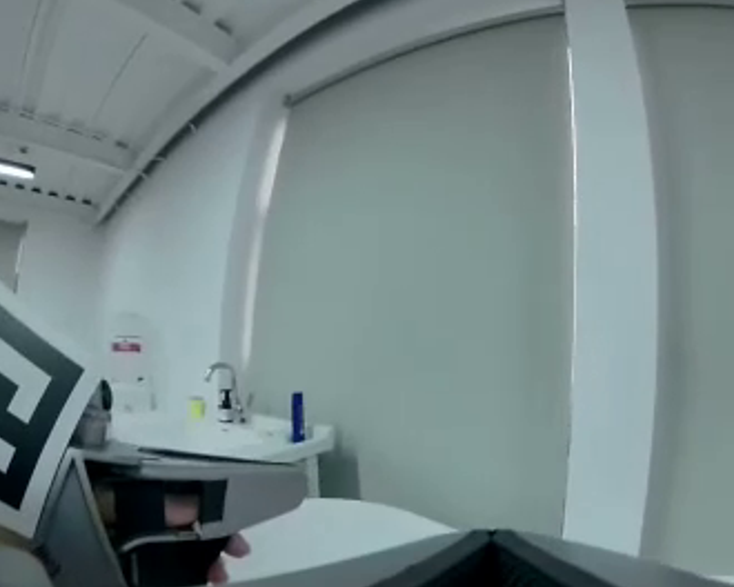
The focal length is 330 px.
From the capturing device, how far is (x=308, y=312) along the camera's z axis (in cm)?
156.0

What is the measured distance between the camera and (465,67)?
130.2 centimetres

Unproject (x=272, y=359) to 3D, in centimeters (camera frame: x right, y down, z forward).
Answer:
(-46.4, 30.2, 167.8)

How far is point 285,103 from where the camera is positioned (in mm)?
2051

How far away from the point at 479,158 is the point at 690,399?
1.06 metres

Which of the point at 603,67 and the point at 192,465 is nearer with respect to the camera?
the point at 192,465

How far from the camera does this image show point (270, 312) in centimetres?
174.5

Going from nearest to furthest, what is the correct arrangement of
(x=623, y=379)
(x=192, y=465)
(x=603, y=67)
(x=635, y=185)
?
(x=192, y=465), (x=623, y=379), (x=635, y=185), (x=603, y=67)

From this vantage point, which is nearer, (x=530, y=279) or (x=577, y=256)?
(x=577, y=256)

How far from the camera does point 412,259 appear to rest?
125.0 centimetres

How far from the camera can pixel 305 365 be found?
1.52 metres

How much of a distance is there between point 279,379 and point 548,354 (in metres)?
1.23

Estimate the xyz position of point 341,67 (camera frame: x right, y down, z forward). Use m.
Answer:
(-0.198, -1.182, 1.749)

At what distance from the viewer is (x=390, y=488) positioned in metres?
1.14

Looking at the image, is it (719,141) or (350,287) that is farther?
(350,287)

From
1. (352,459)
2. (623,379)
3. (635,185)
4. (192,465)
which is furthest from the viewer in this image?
(352,459)

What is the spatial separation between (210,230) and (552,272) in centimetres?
179.6

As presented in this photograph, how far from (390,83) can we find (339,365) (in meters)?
1.30

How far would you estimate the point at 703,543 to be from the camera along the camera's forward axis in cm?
43.2

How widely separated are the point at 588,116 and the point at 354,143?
3.408 ft

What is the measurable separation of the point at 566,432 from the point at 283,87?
7.420ft

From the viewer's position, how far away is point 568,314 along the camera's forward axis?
85.6cm

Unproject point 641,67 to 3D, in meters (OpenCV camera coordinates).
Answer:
(0.842, -0.859, 0.838)
